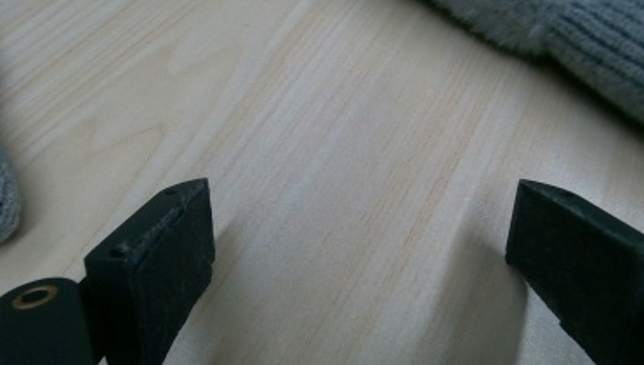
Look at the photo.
Operator: Report the depth value at the spot at pixel (552,65). Use inches. Digits only.
Robot: 5
Operator: What's the camera depth reading for the spot at pixel (545,218), in inches? Digits only.
Robot: 3
Operator: the camera and the spot at pixel (120,204) less than 3.5 inches apart?
Robot: No.
Operator: Estimate the real-world distance between the spot at pixel (545,218) and the spot at pixel (552,65). Use inches. Digits only.
Robot: 4
Operator: Taking the spot at pixel (162,346) as the closer one, how much farther is the spot at pixel (158,66), in inches? Digits only.
Robot: 3
Operator: need distance the spot at pixel (158,66) to the spot at pixel (490,47)
Use inches. Digits only.
Robot: 5
Operator: Is the separation between the spot at pixel (490,47) and the camera under 11 inches?
Robot: Yes.
